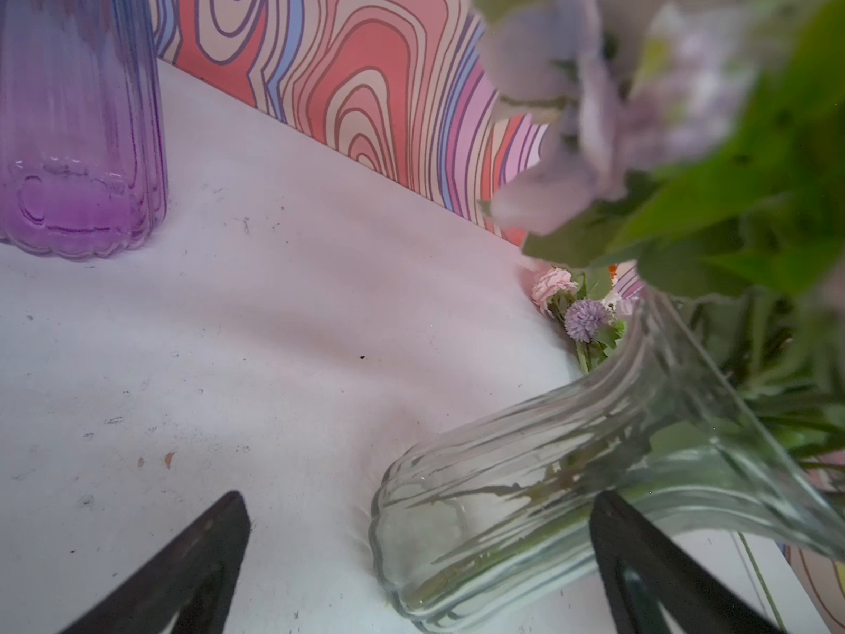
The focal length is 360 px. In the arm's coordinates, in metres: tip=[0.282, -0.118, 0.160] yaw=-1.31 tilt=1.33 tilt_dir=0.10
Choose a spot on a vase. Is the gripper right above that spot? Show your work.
Vase: pixel (44, 126)
Spot straight below the gripper: (257, 607)
Error right in the image ≈ -0.176 m
Error up in the image ≈ 0.148 m
Image right, in the arm's axes = (cos(yaw), sin(yaw)) = (cos(-1.31), sin(-1.31)) = (0.258, -0.966)
Image up, in the arm's axes = (-sin(yaw), cos(yaw)) = (0.966, 0.258)
Move = error right * image right + error up * image up = -0.176 * (0.258, -0.966) + 0.148 * (0.966, 0.258) = (0.098, 0.208) m
New position = tip + move = (0.282, -0.118) + (0.098, 0.208) = (0.380, 0.090) m
Length of the move = sqrt(0.098^2 + 0.208^2) = 0.230 m
Lined up (within 0.02 m)? 0.230 >= 0.02, so no
